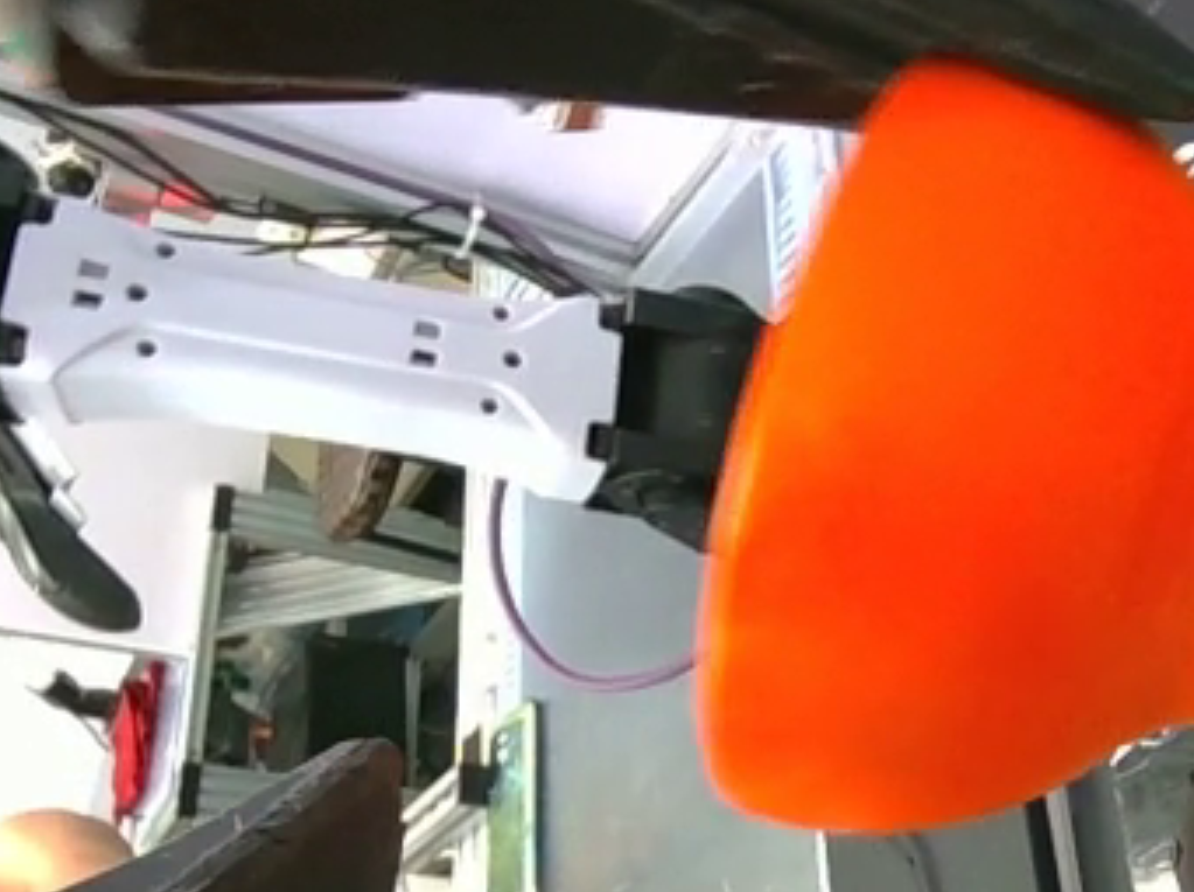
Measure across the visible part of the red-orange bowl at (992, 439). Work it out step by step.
Physical size ≈ 8.7 cm
Edge pixels: (892, 831), (1130, 136)
Size in the image = √((1130 - 892)² + (831 - 136)²) = 735 px
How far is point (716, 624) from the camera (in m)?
0.152
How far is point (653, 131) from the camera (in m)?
0.808
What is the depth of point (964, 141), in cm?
14.8
